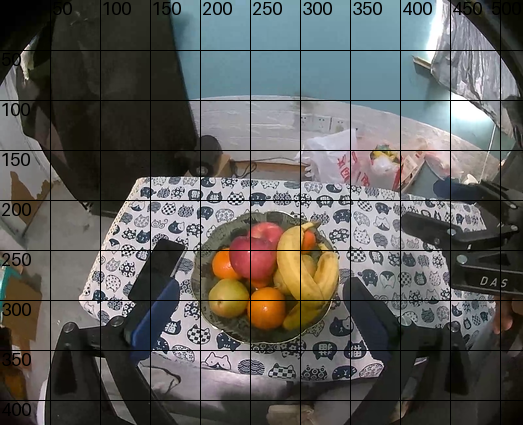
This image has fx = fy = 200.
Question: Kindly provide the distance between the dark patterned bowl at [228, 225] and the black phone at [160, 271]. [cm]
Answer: ~17.1 centimetres.

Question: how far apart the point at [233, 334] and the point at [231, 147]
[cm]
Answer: ~94.8 centimetres.

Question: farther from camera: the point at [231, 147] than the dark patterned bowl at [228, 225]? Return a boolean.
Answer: True

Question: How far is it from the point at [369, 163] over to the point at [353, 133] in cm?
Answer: ~17.2 centimetres.

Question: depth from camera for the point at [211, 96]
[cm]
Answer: ~78.7 centimetres.

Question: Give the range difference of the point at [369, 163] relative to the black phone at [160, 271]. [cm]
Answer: ~39.3 centimetres.

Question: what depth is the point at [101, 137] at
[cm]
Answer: ~44.8 centimetres.

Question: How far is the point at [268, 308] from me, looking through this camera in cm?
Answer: ~26.4 centimetres.

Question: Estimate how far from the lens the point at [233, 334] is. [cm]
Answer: ~25.6 centimetres.

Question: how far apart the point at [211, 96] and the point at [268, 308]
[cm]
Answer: ~90.8 centimetres.

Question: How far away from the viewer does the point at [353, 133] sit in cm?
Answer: ~80.4 centimetres.

